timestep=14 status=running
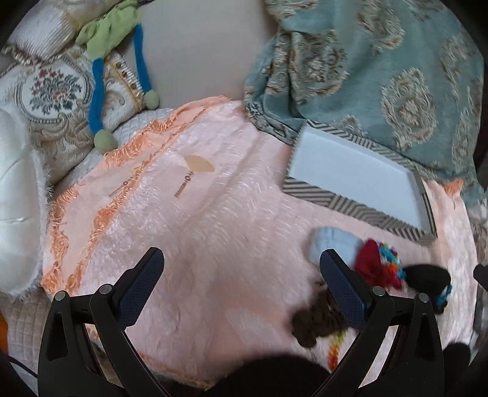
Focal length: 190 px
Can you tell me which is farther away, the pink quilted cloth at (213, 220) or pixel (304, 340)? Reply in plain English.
Out of the pink quilted cloth at (213, 220) and pixel (304, 340), the one further from the camera is the pink quilted cloth at (213, 220).
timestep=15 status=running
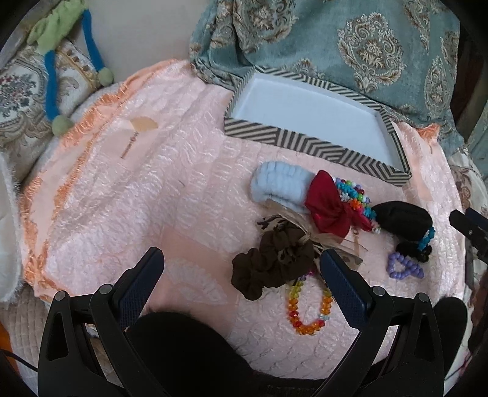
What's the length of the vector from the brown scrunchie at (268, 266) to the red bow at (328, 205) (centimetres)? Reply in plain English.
Going straight from the brown scrunchie at (268, 266) to the red bow at (328, 205) covers 9.4 centimeters.
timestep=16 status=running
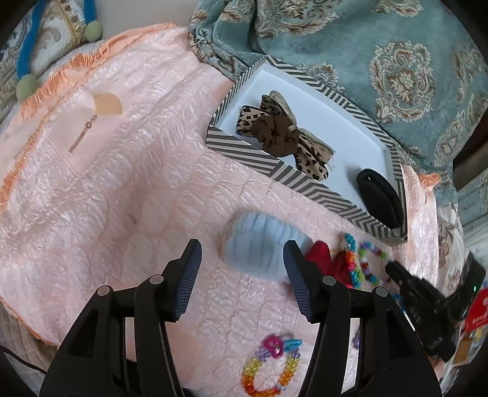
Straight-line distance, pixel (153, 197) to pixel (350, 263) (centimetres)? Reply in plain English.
The distance separating pixel (153, 197) and pixel (350, 263) is roughly 21.3 centimeters.
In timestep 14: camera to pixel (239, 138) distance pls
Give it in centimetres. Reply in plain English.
Pixel (239, 138) lies at roughly 39.6 centimeters from the camera.
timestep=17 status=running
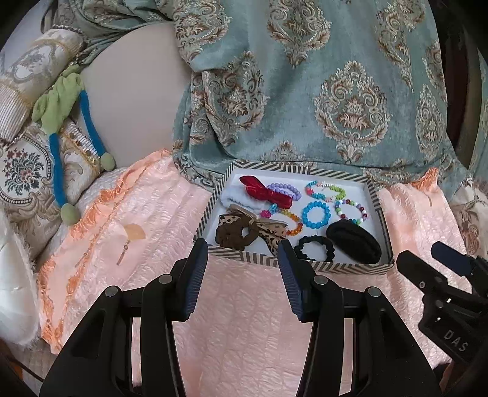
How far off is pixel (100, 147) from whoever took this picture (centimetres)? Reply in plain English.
Looking through the camera, pixel (100, 147) is about 57.8 centimeters away.
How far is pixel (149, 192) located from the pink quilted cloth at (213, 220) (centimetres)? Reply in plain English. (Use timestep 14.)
Going straight from pixel (149, 192) to the pink quilted cloth at (213, 220) covers 13.5 centimeters.
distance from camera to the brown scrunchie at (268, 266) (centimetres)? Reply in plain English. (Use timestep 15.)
The scene depth at the brown scrunchie at (268, 266) is 16.1 centimeters.
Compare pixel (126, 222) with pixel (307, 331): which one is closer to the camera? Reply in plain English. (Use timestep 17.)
Looking at pixel (126, 222) and pixel (307, 331), the camera sits closer to pixel (307, 331).
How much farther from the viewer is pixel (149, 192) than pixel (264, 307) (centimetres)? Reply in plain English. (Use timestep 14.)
Behind pixel (264, 307), at a greater camera distance, sits pixel (149, 192), by 10.3 centimeters.
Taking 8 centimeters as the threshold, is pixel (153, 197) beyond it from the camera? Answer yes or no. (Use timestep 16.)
Yes.
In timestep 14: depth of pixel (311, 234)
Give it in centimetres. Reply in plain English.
By my estimate, pixel (311, 234) is 24.7 centimeters from the camera.
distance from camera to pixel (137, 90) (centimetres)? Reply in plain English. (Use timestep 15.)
The range from the camera to pixel (137, 90) is 33.6 centimeters.
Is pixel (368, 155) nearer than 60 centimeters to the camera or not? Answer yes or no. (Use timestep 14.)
Yes.
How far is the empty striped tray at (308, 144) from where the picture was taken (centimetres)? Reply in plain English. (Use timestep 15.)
The camera is separated from the empty striped tray at (308, 144) by 24.8 centimeters.
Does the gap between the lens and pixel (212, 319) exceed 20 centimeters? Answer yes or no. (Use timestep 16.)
No.
